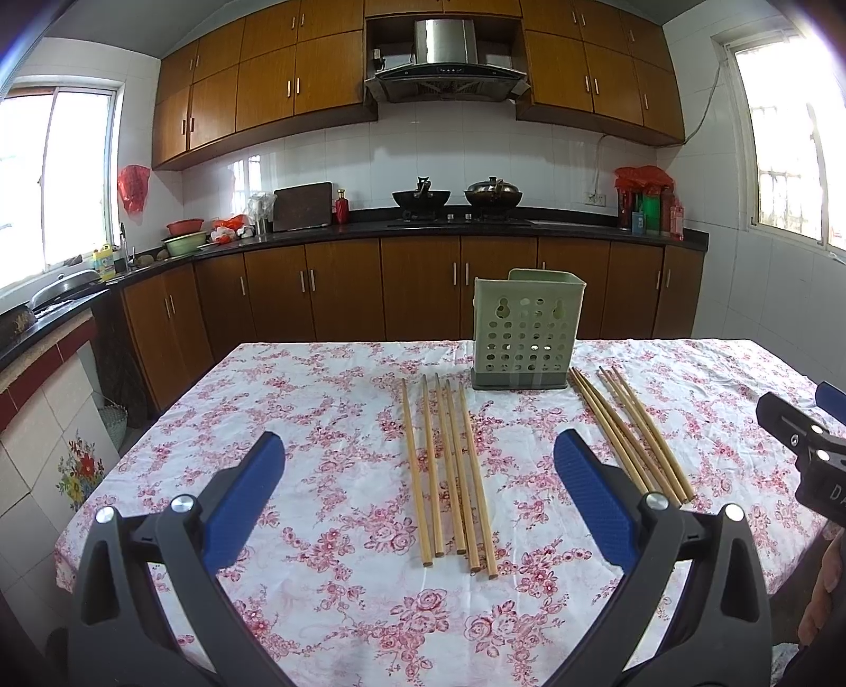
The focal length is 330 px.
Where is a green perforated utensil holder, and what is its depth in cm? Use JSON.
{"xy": [527, 313], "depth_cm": 35.7}
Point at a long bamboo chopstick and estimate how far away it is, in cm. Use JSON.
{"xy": [406, 411], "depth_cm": 36.2}
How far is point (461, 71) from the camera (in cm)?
119.4
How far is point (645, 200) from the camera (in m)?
1.566
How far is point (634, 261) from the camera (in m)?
1.408
